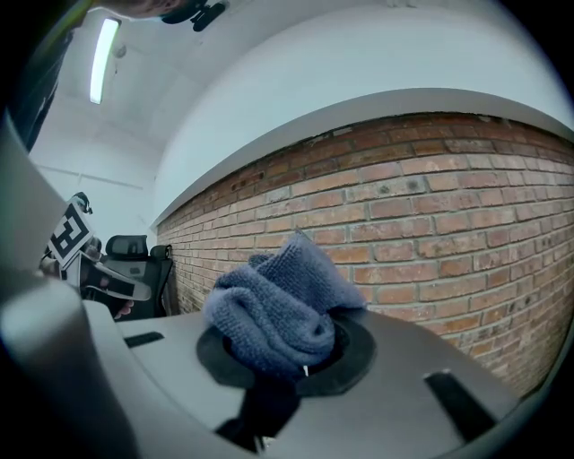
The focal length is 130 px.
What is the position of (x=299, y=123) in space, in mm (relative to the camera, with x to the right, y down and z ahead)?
(29, -331, 359)

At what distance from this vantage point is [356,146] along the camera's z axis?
15.02 inches

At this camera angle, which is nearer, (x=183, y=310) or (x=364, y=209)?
(x=364, y=209)

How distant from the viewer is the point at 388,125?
1.068 ft

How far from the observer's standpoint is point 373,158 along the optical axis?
354 mm

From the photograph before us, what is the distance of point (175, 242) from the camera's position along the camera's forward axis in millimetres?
1141

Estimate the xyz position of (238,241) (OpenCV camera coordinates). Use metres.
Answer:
(-0.243, 0.057, 0.614)

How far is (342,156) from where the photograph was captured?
0.405 metres

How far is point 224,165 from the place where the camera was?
0.552m

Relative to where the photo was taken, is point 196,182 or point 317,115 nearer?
point 317,115

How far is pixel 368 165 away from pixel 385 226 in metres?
0.193

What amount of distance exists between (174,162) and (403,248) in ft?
5.909

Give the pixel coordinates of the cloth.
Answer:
(278, 299)

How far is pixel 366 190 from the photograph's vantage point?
0.362 meters

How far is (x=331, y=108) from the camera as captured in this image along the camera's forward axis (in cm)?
29.7

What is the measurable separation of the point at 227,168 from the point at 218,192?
228 millimetres

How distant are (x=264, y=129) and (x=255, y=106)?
0.202 meters

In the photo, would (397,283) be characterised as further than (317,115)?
No
